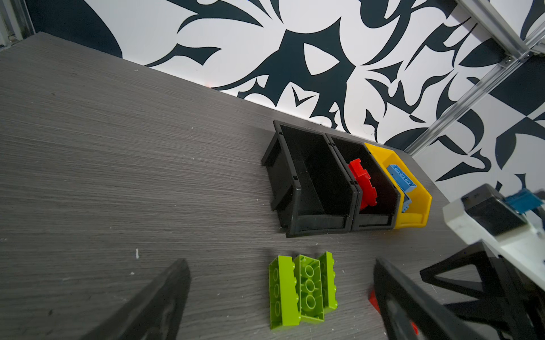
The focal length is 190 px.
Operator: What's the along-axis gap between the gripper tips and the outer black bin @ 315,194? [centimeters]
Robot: Close to 24.8 cm.
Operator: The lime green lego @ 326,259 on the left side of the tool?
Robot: Nope
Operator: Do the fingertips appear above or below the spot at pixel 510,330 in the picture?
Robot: The fingertips appear above the spot at pixel 510,330 in the picture.
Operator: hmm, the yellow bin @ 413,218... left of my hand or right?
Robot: I'd say right.
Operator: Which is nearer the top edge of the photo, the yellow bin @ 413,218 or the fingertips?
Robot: The yellow bin @ 413,218 is closer to the top edge than the fingertips.
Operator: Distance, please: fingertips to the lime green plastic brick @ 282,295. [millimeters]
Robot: It's 136 mm.
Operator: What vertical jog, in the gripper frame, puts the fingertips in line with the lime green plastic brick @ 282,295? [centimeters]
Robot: It's 12.2 cm down.
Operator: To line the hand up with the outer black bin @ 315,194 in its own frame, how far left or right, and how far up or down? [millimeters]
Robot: Move the gripper 74 mm to the right and 133 mm down.
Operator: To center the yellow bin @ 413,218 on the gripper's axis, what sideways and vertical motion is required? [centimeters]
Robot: The sideways and vertical offset from the gripper's axis to the yellow bin @ 413,218 is 28.5 cm to the right and 19.1 cm down.
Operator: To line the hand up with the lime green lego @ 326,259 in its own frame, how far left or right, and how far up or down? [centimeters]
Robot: In the end effector's frame, pointing the fingers straight at the lime green lego @ 326,259 calls for a shift of 6.8 cm to the right and 14.3 cm down.
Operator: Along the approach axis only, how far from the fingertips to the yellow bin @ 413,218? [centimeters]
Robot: Roughly 24.5 cm ahead of the tips.
